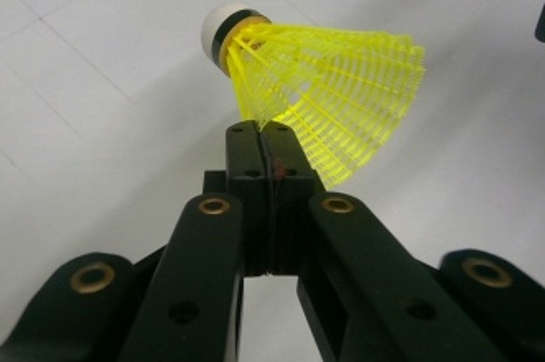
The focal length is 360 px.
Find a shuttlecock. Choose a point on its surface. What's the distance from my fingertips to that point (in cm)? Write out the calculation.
Where the fingertips would meet: at (253, 157), depth ≈ 10.8 cm
Shuttlecock: at (325, 83), depth ≈ 12.0 cm
Ahead = object depth - fingertip depth = 12.0 - 10.8 = 1.2 cm
Right of the fingertips ≈ 2.5 cm
Down from the fingertips ≈ -2.6 cm
Total distance = √(ahead² + right² + down²) = √(1.2² + 2.5² + (-2.6)²) = 3.8 cm
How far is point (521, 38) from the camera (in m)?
0.25
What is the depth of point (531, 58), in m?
0.24
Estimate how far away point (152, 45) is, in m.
0.20
